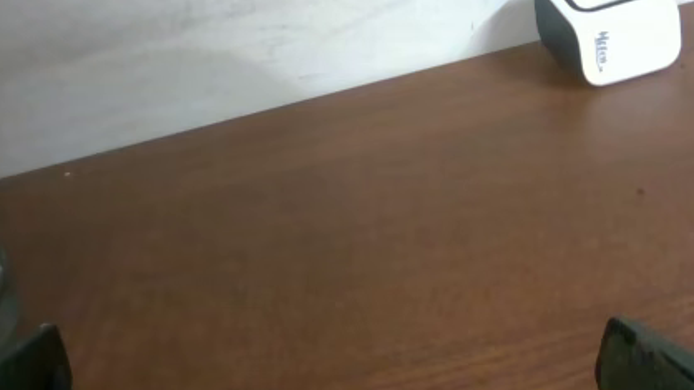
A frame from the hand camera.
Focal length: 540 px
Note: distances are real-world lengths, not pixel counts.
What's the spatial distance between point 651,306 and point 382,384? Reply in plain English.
Going straight from point 651,306 to point 382,384 covers 149 mm.

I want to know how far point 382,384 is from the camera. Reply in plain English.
By my estimate, point 382,384 is 295 mm from the camera.

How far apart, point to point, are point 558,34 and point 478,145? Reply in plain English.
Going straight from point 558,34 to point 478,145 covers 147 mm.

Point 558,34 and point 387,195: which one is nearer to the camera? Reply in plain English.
In the depth comparison of point 558,34 and point 387,195, the closer one is point 387,195.

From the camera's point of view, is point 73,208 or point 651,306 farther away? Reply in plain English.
Given point 651,306 and point 73,208, the farther one from the lens is point 73,208.

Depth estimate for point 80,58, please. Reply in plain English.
From the viewpoint of this photo, point 80,58 is 600 mm away.

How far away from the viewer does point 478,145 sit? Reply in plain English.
The estimated depth of point 478,145 from the camera is 461 mm.

